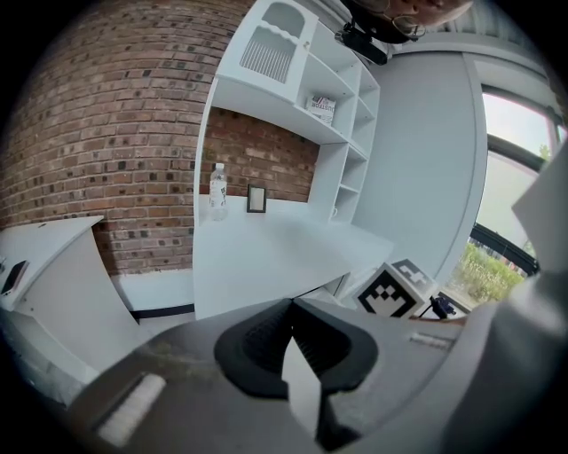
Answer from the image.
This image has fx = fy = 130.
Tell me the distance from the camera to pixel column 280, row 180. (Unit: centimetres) The z-distance from the camera to pixel column 280, row 180 is 84.2 centimeters.
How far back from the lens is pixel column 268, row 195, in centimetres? The camera is separated from pixel column 268, row 195 by 84.1 centimeters.
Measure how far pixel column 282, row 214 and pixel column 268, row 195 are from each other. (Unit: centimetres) The estimated distance from pixel column 268, row 195 to pixel column 282, row 214 is 15.8 centimeters.
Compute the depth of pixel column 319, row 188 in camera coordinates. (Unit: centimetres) The scene depth at pixel column 319, row 188 is 84.0 centimeters.
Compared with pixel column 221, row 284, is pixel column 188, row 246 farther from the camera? Yes.
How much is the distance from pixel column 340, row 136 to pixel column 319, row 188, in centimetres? Pixel column 340, row 136 and pixel column 319, row 188 sit about 33.5 centimeters from each other.
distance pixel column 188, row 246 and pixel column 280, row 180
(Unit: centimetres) Pixel column 280, row 180 lies at a distance from pixel column 188, row 246 of about 69.7 centimeters.
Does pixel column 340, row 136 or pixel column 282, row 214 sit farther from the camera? Of pixel column 340, row 136 and pixel column 282, row 214, the one farther from the camera is pixel column 282, row 214.
